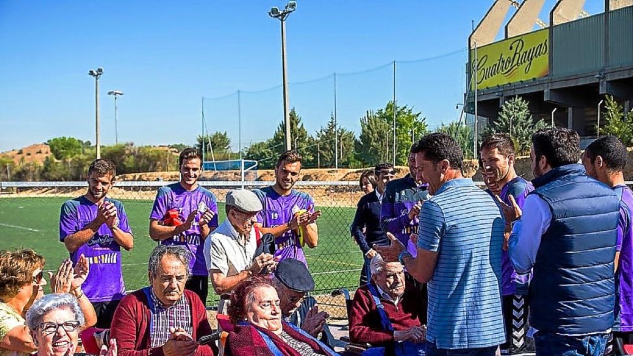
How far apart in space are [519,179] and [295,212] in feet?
5.46

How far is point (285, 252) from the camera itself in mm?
4492

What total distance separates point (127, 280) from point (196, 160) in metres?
5.39

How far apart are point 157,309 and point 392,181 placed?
7.79 ft

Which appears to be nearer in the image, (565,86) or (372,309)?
(372,309)

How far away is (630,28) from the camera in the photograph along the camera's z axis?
86.2 ft

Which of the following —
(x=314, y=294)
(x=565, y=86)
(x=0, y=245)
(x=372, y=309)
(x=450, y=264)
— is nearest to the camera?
(x=450, y=264)

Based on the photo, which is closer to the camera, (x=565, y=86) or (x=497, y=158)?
(x=497, y=158)

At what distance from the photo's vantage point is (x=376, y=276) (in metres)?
3.73

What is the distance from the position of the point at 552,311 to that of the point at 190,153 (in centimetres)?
296

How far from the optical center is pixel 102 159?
4.32m

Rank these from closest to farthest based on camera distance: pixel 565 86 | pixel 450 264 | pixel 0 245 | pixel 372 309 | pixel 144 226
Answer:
pixel 450 264 < pixel 372 309 < pixel 0 245 < pixel 144 226 < pixel 565 86

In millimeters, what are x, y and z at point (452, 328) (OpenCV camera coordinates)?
(641, 706, 2775)

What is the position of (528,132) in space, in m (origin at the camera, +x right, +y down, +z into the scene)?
(10.05, -2.15, 28.03)

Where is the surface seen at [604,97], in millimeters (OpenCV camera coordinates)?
(13810, -3841, 28297)

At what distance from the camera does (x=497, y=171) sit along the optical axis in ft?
12.9

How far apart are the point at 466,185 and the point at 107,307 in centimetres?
254

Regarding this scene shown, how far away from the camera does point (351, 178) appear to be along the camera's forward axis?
1096 inches

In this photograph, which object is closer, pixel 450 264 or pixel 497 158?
pixel 450 264

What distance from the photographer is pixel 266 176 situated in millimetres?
29906

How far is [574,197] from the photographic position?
9.00 ft

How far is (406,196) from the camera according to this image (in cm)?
475

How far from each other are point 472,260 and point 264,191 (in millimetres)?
2281
